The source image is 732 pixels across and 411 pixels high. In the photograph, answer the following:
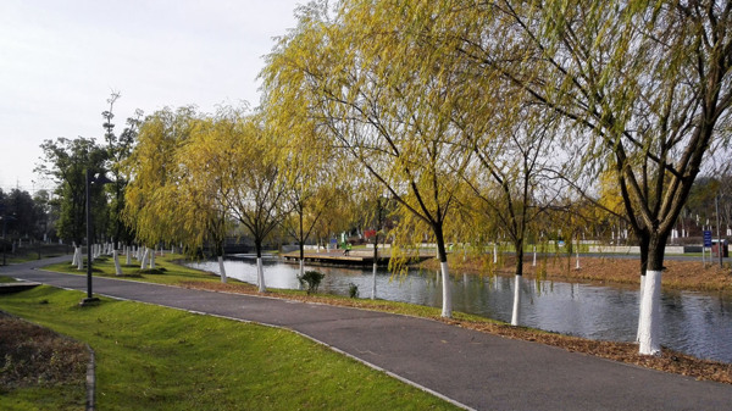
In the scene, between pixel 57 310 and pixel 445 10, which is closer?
pixel 445 10

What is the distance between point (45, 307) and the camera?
1659cm

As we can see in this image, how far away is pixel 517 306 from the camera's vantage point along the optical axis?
1408 centimetres

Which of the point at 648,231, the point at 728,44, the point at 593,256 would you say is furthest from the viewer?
the point at 593,256

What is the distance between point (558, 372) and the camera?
756 centimetres

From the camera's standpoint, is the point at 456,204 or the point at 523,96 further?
the point at 456,204

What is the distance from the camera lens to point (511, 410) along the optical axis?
595 centimetres

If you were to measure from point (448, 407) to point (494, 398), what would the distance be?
744mm

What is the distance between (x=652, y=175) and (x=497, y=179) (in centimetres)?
334

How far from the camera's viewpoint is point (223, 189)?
21.4m

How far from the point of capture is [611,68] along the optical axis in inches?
273

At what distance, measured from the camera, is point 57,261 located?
141ft

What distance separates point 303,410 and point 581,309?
17657 millimetres

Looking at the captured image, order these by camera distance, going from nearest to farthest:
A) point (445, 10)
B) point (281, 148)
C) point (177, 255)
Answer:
1. point (445, 10)
2. point (281, 148)
3. point (177, 255)

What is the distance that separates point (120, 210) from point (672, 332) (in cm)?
2779

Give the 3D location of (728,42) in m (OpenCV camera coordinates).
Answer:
(4.96, -2.23, 7.13)

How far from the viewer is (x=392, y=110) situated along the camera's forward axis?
10.8 m

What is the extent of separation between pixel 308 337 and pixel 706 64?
806 cm

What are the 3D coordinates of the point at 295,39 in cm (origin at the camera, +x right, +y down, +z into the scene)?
(-190, -449, 1412)

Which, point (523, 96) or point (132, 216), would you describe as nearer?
point (523, 96)

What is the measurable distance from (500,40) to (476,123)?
1462 millimetres

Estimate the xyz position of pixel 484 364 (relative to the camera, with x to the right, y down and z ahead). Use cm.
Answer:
(184, 245, 807)

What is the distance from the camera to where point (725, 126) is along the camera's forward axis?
7637mm
